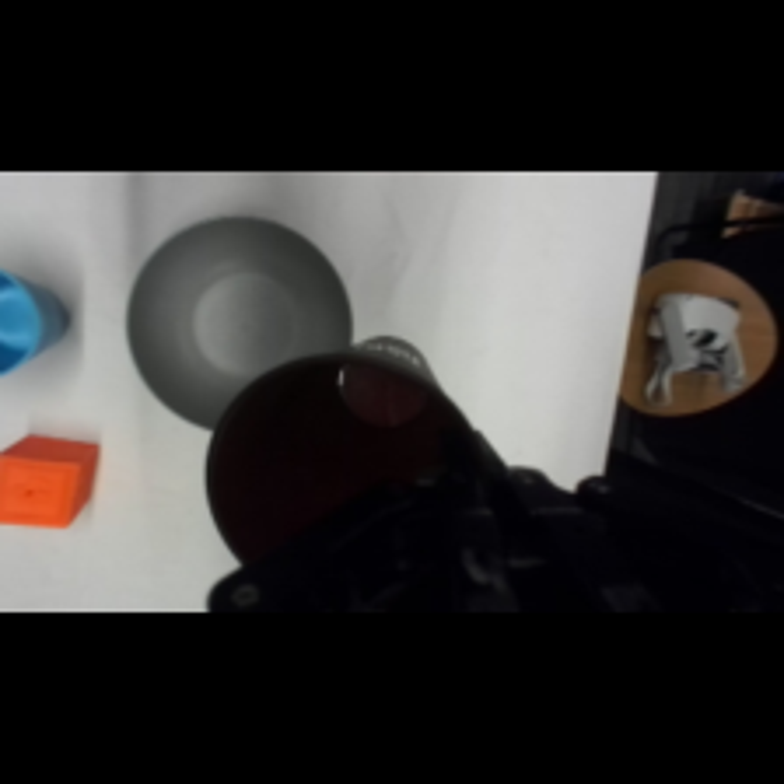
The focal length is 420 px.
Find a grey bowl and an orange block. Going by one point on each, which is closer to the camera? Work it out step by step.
Grey bowl: pixel (222, 306), depth ≈ 37.9 cm
Orange block: pixel (43, 484), depth ≈ 32.5 cm
Comparison: 32.5 < 37.9
Closer to the camera: orange block
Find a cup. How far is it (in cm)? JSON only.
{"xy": [19, 313], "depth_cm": 33.8}
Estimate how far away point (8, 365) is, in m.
0.31
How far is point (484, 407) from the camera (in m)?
0.49
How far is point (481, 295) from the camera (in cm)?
46.4
